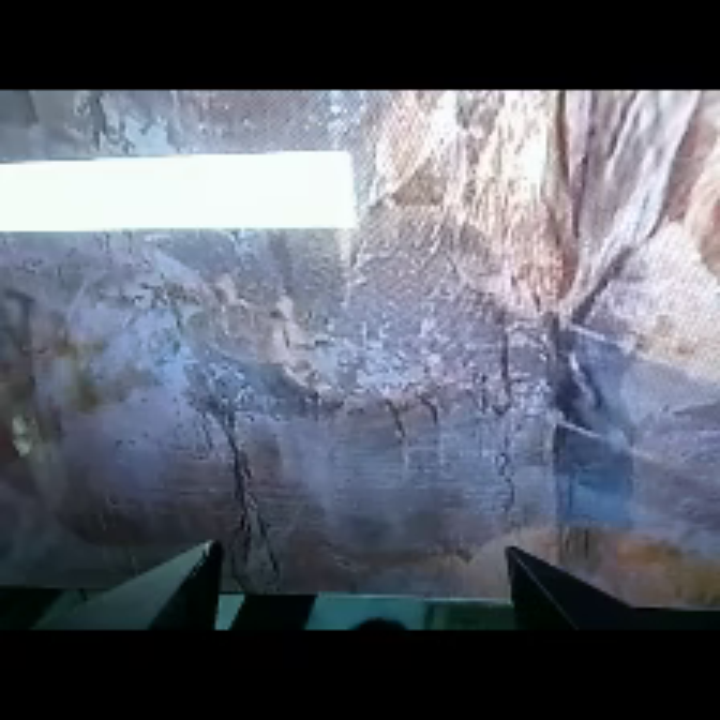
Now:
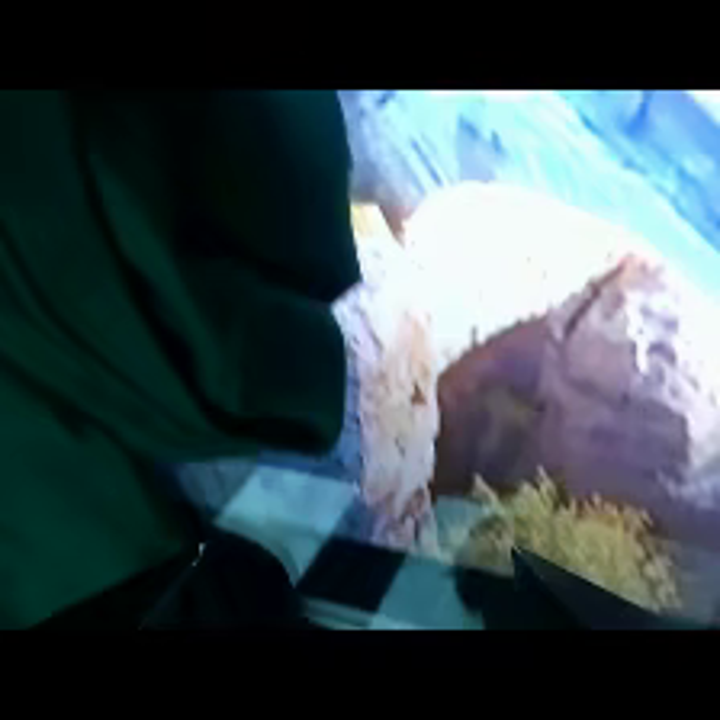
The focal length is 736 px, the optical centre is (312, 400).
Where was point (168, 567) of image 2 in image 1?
on the gripper
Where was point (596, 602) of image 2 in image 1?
on the gripper
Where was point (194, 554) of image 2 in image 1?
on the gripper
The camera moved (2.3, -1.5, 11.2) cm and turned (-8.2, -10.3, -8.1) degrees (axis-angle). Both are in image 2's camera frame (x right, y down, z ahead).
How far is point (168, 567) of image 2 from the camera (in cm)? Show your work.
In image 1: it moves with the camera, so can't triangulate
Depth by eye ≈ 14.4 cm
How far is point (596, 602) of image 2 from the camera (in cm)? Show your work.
In image 1: it moves with the camera, so can't triangulate
Depth by eye ≈ 12.6 cm
